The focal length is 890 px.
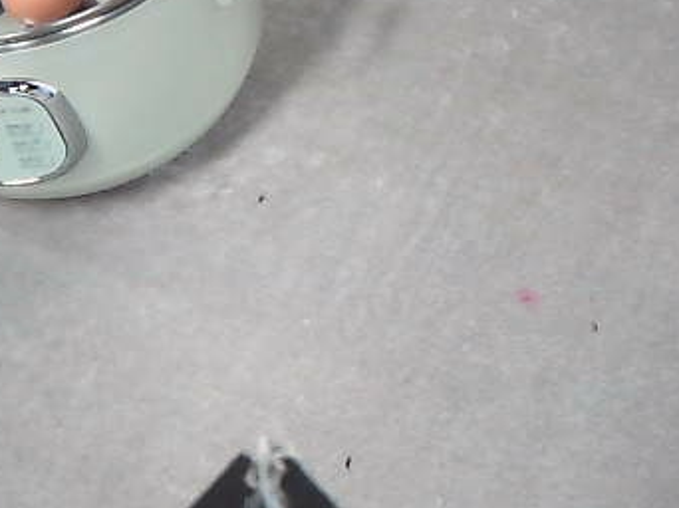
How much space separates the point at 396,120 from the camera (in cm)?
54.0

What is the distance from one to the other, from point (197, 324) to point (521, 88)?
0.242 m

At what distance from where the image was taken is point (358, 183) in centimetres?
51.7

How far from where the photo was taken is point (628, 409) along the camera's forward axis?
0.450 metres

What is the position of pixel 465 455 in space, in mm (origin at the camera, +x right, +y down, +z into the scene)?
(61, 99, 438)

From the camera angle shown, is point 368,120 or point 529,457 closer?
point 529,457

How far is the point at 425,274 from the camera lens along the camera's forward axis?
48.8 cm

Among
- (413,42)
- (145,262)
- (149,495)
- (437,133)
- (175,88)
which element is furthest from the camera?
(413,42)

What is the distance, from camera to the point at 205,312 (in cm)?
47.6

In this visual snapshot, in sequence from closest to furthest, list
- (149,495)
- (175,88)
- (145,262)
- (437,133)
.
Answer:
(149,495) → (175,88) → (145,262) → (437,133)

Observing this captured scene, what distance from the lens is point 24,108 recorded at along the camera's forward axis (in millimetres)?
415

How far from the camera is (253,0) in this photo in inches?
19.32

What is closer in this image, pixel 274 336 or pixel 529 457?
pixel 529 457

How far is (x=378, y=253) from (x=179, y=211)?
0.380 ft

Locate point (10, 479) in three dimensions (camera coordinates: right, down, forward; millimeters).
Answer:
(-163, 112, 429)

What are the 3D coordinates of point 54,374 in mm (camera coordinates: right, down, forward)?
(-149, 63, 457)

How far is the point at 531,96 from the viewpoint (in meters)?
0.548

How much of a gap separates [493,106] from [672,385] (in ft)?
0.629

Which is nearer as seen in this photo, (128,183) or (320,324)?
(320,324)

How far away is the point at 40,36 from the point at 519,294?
0.271 m

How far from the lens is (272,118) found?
0.541 m

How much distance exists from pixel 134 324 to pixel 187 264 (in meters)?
0.045

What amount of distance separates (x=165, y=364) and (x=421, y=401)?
0.439 feet
